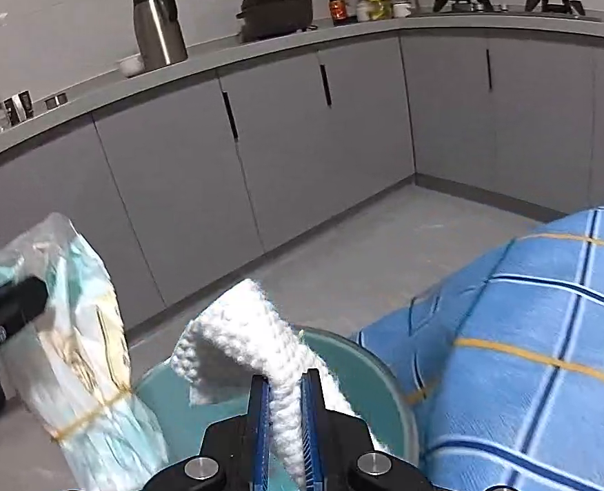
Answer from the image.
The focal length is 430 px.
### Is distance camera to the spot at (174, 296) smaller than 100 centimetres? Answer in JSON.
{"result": false}

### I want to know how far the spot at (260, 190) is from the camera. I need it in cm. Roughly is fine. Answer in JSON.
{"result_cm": 139}

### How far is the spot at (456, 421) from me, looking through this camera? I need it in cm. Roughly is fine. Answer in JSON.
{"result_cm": 21}

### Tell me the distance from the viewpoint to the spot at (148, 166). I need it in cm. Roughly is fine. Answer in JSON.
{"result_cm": 112}

